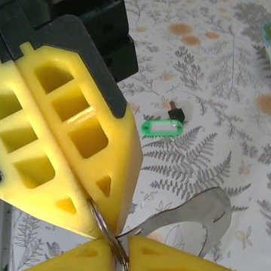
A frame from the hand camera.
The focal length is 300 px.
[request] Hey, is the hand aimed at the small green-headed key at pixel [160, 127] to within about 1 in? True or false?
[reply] false
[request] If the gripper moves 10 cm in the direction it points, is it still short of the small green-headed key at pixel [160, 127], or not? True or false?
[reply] true
